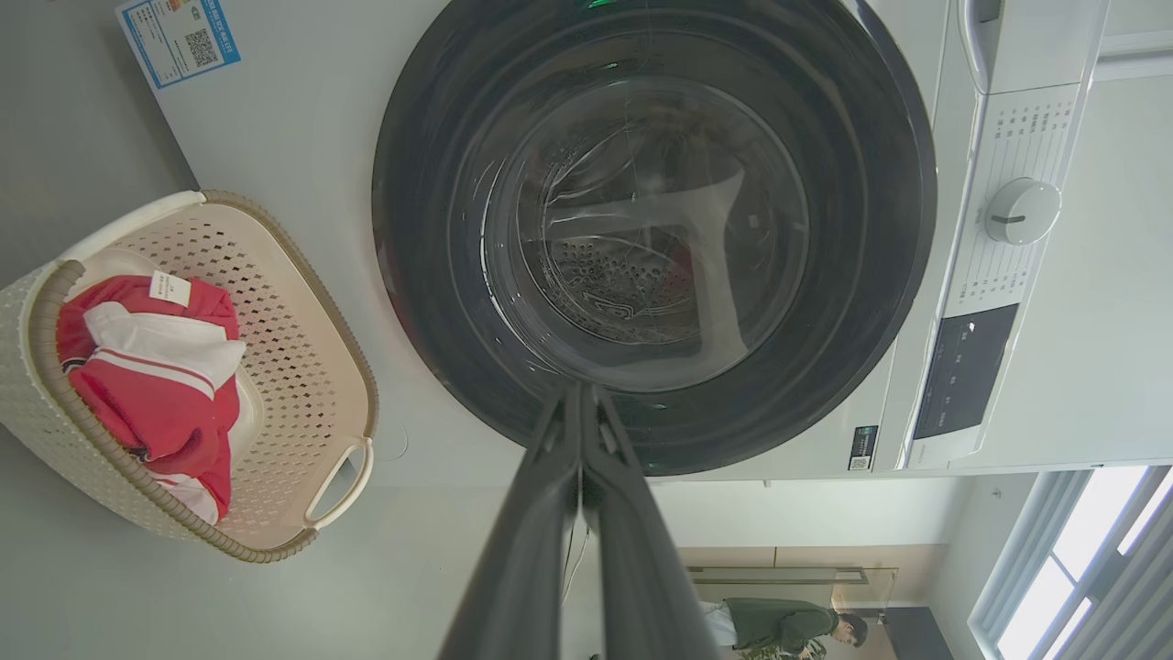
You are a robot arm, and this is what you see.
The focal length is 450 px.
The span of the dial from edge to edge is five centimetres.
Between the basket and the dial, the one that comes first in depth is the dial.
